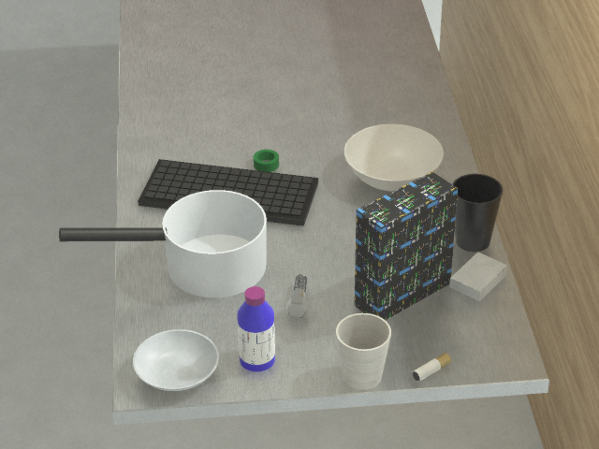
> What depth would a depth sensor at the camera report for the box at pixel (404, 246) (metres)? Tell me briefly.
2.13m or so.
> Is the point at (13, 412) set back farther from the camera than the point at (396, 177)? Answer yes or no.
yes
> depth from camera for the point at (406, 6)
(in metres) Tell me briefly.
Roughly 3.00m from the viewpoint.
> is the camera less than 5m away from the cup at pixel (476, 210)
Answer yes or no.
yes
